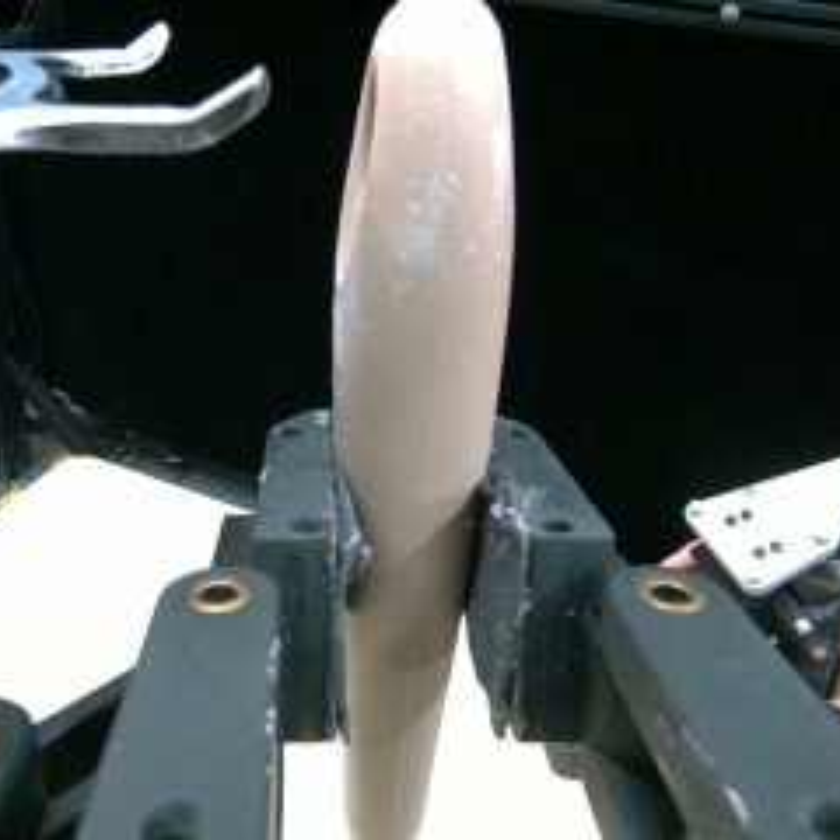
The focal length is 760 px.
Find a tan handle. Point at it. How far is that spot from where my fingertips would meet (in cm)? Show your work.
Where the fingertips would meet: at (401, 470), depth ≈ 11.4 cm
Tan handle: at (418, 351), depth ≈ 8.3 cm
Ahead = object depth - fingertip depth = 8.3 - 11.4 = -3.1 cm
Right of the fingertips ≈ -0.1 cm
Down from the fingertips ≈ -1.5 cm
Straight-line distance = √(ahead² + right² + down²) = √((-3.1)² + (-0.1)² + (-1.5)²) = 3.4 cm
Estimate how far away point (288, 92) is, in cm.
106.1
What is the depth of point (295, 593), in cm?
7.9
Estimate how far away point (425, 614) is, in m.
0.096
